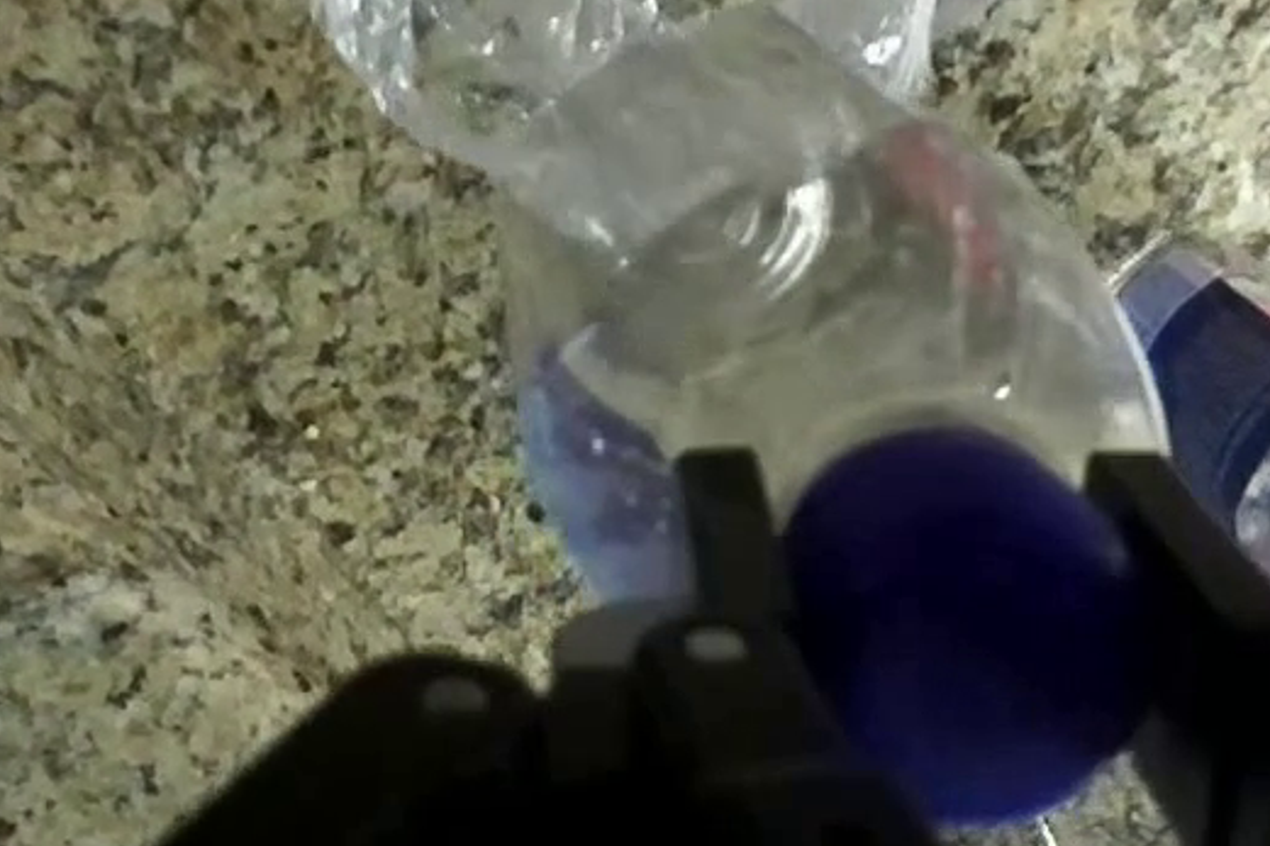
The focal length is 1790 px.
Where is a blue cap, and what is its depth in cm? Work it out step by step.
Pixel: (949, 549)
Edge pixels: (824, 469), (1104, 758)
Apparent span = sqrt((1104 - 824)^2 + (758 - 469)^2) = 402 px
Actual span ≈ 3.4 cm
Depth = focal length * actual span / apparent span = 1790 * 3.4 / 402 = 15.1 cm
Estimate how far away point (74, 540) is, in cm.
40.4
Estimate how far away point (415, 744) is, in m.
0.114
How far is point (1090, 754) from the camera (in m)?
0.151
